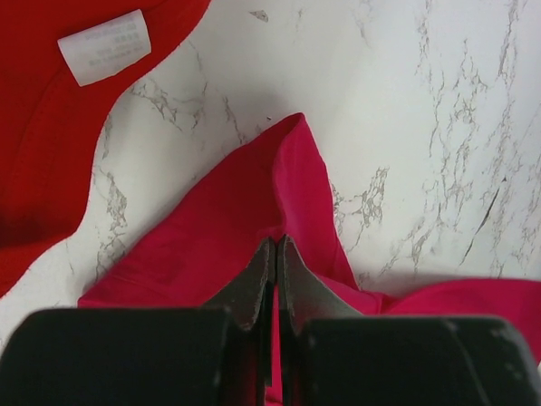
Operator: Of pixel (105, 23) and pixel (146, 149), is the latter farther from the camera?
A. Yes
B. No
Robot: A
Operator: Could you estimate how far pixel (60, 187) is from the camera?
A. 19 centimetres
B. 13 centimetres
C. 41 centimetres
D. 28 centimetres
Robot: B
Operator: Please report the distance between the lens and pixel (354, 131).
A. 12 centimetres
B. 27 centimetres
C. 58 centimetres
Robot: B
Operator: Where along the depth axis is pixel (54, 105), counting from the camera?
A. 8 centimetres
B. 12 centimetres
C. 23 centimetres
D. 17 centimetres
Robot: B
